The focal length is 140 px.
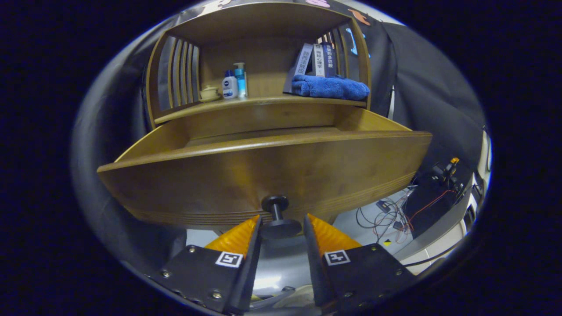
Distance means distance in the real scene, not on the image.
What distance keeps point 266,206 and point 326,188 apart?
0.226ft

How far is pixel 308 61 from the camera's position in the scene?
1.219 ft

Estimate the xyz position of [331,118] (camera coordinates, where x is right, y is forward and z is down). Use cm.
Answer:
(15.2, 43.2, -17.1)

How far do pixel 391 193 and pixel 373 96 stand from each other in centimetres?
87.7

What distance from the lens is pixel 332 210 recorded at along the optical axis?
18.7 cm

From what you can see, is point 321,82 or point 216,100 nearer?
point 321,82

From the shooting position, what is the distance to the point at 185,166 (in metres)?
0.10

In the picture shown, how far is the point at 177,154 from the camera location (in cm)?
9.7

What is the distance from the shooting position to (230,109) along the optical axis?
362 mm

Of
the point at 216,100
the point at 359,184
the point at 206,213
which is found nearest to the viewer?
the point at 206,213

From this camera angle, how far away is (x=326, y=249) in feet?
0.25

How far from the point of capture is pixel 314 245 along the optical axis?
0.277 feet

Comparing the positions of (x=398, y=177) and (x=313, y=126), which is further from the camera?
(x=313, y=126)

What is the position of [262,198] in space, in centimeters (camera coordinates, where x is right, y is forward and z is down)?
(-2.3, 14.1, 4.0)

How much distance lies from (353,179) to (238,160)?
0.419 feet

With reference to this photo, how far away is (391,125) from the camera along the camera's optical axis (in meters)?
0.21

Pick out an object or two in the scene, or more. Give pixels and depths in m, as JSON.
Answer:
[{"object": "countertop", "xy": [264, 102], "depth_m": 0.259}, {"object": "fluffy blue towel", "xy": [330, 87], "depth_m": 0.253}]

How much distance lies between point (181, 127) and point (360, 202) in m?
0.48
